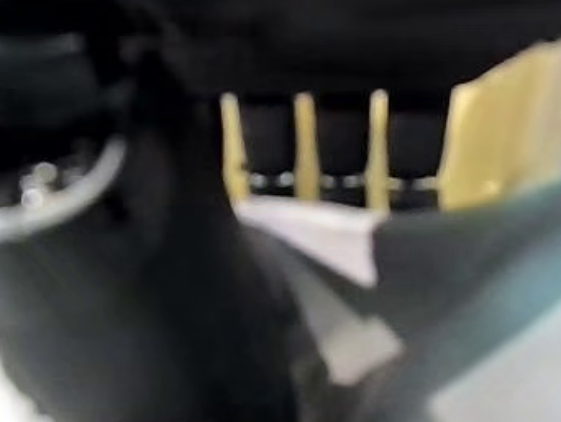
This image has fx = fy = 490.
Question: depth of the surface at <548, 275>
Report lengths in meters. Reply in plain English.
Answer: The surface at <548, 275> lies at roughly 0.117 meters from the camera.

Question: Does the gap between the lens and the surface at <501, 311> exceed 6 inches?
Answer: nope

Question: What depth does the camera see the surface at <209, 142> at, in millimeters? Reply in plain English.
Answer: The surface at <209, 142> lies at roughly 73 millimeters from the camera.

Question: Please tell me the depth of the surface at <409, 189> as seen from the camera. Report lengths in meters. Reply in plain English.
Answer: Seen from the camera, the surface at <409, 189> lies at a depth of 0.124 meters.

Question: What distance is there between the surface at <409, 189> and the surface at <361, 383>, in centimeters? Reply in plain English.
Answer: Measured in 3D, the distance from the surface at <409, 189> to the surface at <361, 383> is 4.8 centimeters.

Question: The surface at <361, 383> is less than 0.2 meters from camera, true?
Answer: yep

